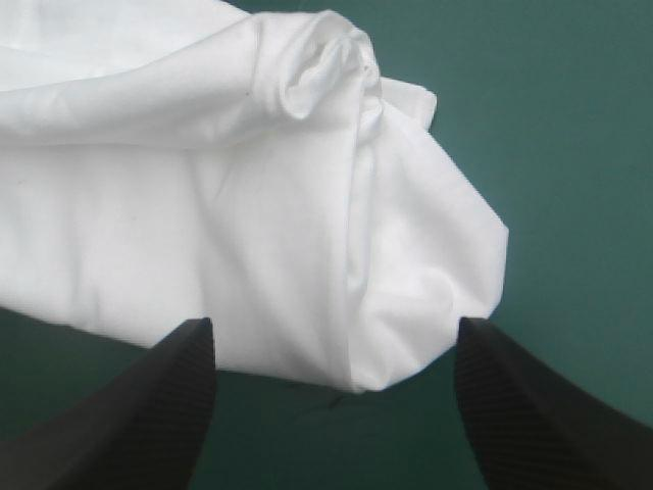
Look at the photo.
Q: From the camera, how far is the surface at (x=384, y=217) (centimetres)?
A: 19.9 cm
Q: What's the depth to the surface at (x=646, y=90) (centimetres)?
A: 20.2 cm
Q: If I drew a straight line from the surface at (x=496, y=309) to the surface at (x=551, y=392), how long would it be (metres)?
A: 0.121 m
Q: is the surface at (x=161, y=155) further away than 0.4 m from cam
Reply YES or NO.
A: NO
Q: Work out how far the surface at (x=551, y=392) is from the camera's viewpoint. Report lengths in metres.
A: 0.084 m
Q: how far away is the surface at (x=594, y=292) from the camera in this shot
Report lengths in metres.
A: 0.196 m
